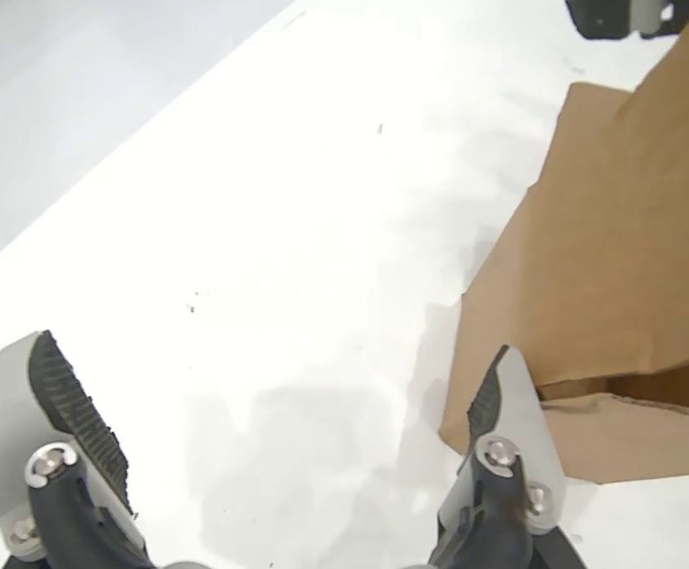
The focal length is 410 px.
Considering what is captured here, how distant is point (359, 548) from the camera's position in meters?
0.167

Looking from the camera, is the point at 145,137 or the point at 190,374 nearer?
the point at 190,374

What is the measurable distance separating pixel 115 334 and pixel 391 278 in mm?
160

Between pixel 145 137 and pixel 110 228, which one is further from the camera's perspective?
pixel 145 137

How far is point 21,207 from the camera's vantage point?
1.100m

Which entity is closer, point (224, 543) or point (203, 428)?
point (224, 543)

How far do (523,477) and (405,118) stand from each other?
0.266m

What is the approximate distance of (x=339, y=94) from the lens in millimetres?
311

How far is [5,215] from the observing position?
108.6cm

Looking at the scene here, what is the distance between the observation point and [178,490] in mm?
175

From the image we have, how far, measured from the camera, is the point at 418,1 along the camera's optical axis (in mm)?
369

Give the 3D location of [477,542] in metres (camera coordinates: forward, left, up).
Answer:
(0.070, -0.024, -0.046)

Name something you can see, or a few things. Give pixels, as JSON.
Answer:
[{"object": "carton", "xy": [658, 246]}]

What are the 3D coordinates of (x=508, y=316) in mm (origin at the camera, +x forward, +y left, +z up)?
(147, -57, -11)

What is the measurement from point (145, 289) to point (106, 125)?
52.22 inches

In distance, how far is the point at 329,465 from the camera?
18.4 cm

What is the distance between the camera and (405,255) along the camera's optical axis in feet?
0.800

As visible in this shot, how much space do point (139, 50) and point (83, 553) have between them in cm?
179.7
